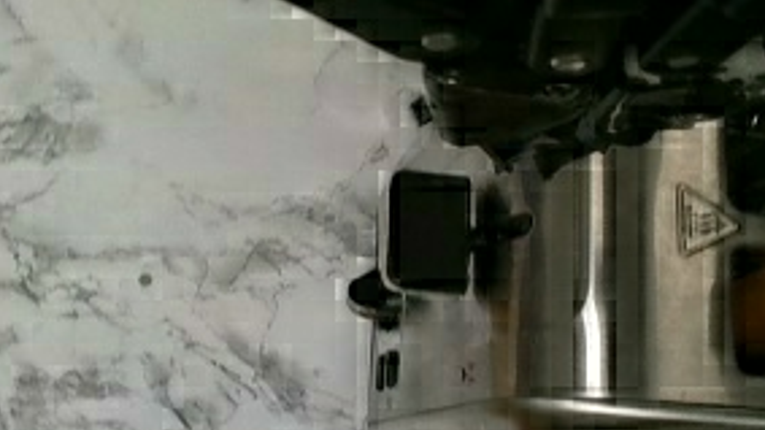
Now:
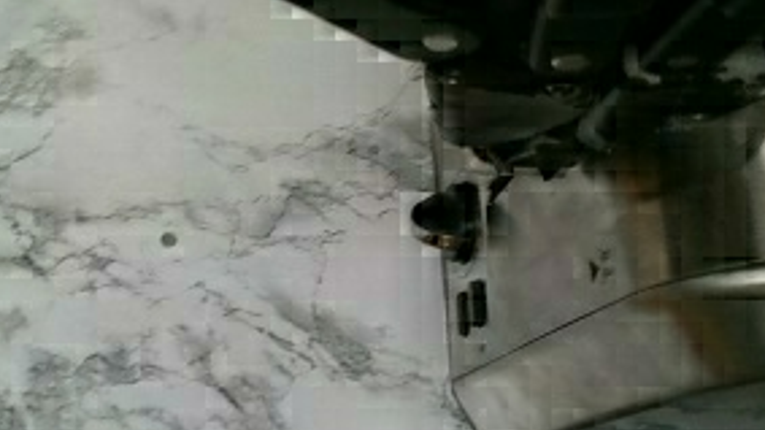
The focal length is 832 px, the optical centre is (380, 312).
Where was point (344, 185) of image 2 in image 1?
[300, 246]
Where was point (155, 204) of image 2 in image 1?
[137, 248]
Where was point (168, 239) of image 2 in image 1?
[145, 279]
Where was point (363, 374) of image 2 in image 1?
[296, 408]
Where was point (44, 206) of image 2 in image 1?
[43, 242]
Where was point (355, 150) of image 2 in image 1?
[313, 217]
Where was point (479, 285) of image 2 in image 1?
[394, 354]
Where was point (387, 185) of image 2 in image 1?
[337, 249]
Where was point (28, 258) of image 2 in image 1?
[24, 285]
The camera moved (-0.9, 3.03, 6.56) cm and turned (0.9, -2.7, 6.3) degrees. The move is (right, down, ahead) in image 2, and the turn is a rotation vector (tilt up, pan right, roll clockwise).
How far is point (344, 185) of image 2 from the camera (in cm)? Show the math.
Same point in image 1: (300, 246)
Lens distortion: small
Without the rotation = (300, 246) rotated by (-0.9, 2.7, -6.3) degrees = (333, 266)
Shift in y = 266 - 185 = 81 px
Pixels from centre = 266 - 312 = -46 px
Depth = (focal length * move down - pixels from centre * move ahead) / shift = (832 * 3.03 - (-46) * 6.56) / 81 = (2520.96 - (-301.76)) / 81 = 2822.72 / 81 = 34.8 cm
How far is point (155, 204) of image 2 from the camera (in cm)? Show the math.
Same point in image 1: (137, 248)
Lens distortion: small
Without the rotation = (137, 248) rotated by (-0.9, 2.7, -6.3) degrees = (174, 286)
Shift in y = 286 - 204 = 82 px
Pixels from centre = 286 - 312 = -26 px
Depth = (focal length * move down - pixels from centre * move ahead) / shift = (832 * 3.03 - (-26) * 6.56) / 82 = (2520.96 - (-170.56)) / 82 = 2691.52 / 82 = 32.8 cm
